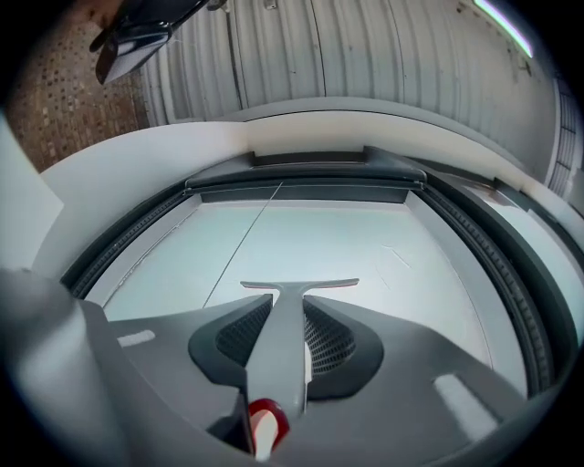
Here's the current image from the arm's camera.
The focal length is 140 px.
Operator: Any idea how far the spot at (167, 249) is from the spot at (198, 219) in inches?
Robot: 5.9 inches.
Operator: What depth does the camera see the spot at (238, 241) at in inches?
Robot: 12.1 inches.
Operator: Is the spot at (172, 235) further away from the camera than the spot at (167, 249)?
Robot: Yes.
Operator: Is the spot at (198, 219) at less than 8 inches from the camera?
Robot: No.
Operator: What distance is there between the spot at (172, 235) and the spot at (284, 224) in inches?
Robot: 13.9 inches.
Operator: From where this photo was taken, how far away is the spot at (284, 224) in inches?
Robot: 13.6 inches.
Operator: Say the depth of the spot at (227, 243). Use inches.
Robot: 12.0 inches.
